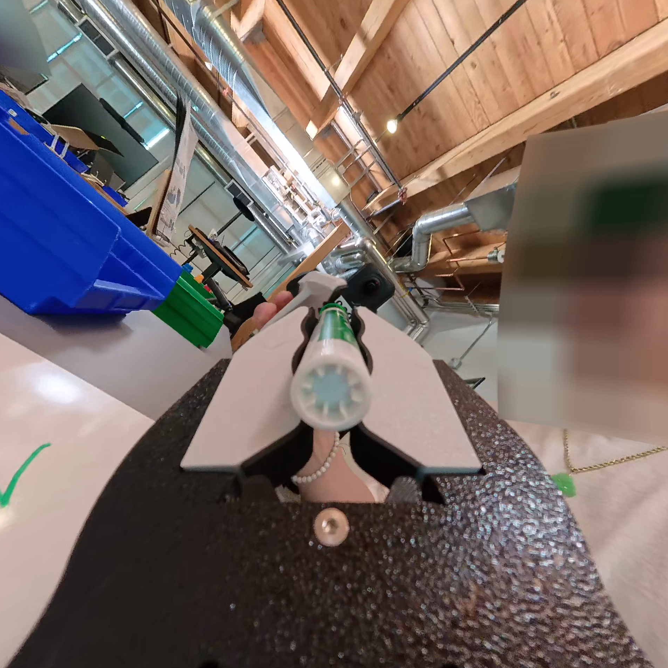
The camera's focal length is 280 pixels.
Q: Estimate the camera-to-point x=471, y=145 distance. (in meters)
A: 2.51 m
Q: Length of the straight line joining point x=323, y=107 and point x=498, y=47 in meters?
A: 1.79 m
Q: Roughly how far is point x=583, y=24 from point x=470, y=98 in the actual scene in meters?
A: 0.83 m
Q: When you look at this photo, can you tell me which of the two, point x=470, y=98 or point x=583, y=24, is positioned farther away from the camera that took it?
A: Point x=470, y=98
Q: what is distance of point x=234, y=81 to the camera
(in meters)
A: 3.12 m
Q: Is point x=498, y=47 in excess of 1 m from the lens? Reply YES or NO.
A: YES
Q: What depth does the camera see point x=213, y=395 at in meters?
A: 0.08 m
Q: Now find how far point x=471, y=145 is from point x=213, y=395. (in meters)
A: 3.21 m
